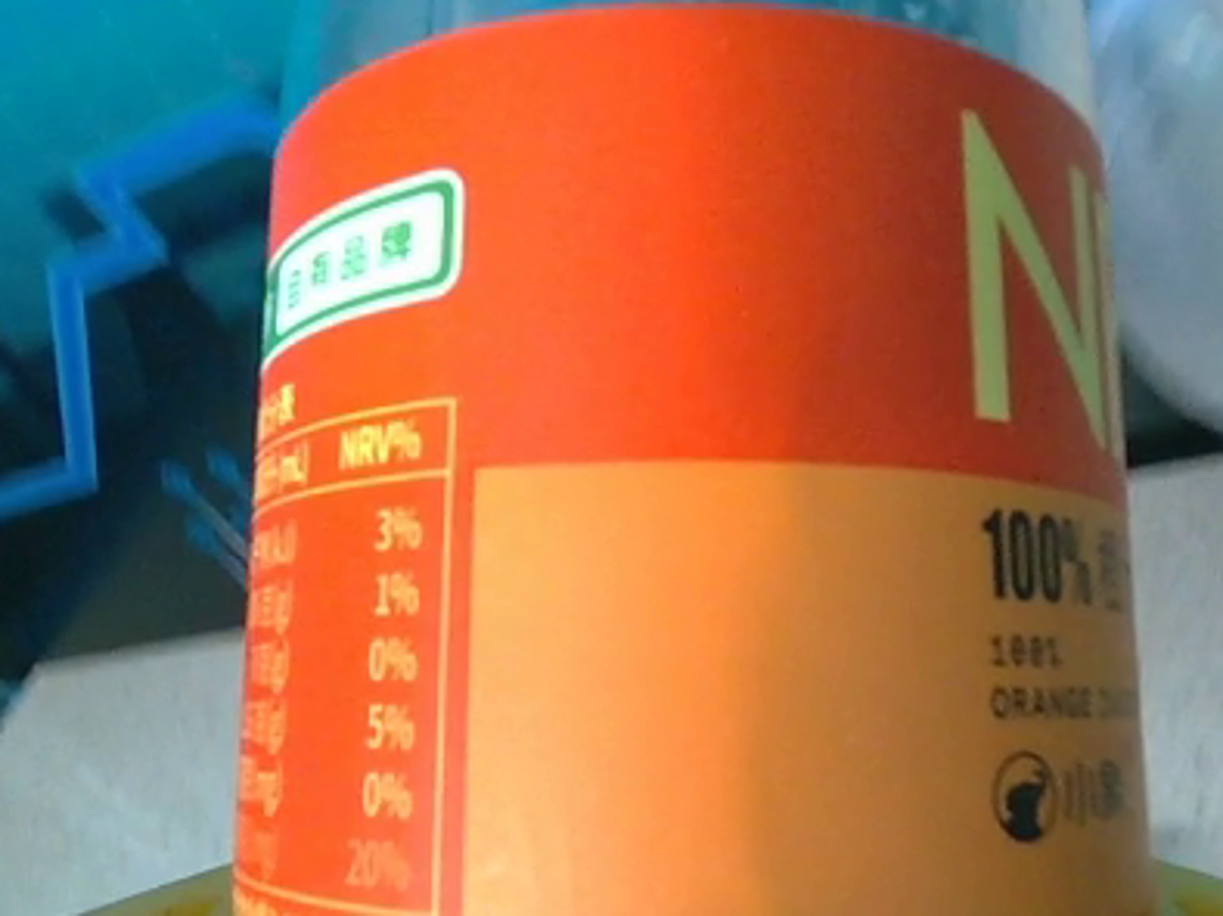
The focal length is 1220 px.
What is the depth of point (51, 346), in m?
0.606
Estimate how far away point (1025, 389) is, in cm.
6.8
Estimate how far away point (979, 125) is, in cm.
7.0
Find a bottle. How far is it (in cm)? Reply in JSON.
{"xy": [690, 852], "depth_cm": 5.7}
